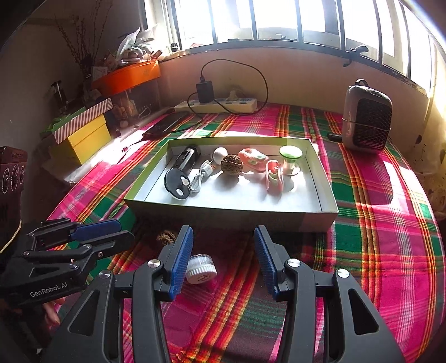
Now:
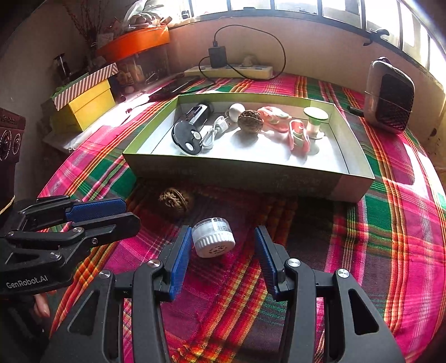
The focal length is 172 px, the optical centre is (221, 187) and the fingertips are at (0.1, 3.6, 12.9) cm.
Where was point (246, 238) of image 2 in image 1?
[226, 269]
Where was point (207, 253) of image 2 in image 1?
[195, 280]
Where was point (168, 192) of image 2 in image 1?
[163, 233]
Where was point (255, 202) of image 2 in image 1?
[233, 240]
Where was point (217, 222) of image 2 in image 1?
[201, 257]
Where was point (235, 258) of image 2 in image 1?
[219, 284]
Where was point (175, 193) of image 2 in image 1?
[169, 234]
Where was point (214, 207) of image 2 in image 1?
[200, 246]
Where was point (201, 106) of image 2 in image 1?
[188, 151]
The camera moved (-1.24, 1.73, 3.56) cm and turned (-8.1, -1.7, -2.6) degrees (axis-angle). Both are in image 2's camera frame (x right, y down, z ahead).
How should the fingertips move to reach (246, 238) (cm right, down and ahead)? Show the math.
Same point in image 1: (226, 269)
Lens distortion: too large to triangulate
Estimated depth ≈ 12.8 cm
Right of the camera ≈ 2.0 cm
Down from the camera ≈ 3.9 cm
From the fingertips = (right, down, depth) - fingertips = (2.0, 3.9, 12.8) - (0.1, 3.6, 12.9) = (1.9, 0.3, -0.1) cm
Between the fingers? yes
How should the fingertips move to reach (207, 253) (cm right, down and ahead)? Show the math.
Same point in image 1: (195, 280)
Lens distortion: too large to triangulate
Estimated depth ≈ 10.9 cm
Right of the camera ≈ -0.9 cm
Down from the camera ≈ 4.4 cm
From the fingertips = (right, down, depth) - fingertips = (-0.9, 4.4, 10.9) - (0.1, 3.6, 12.9) = (-1.0, 0.8, -2.0) cm
Between the fingers? yes
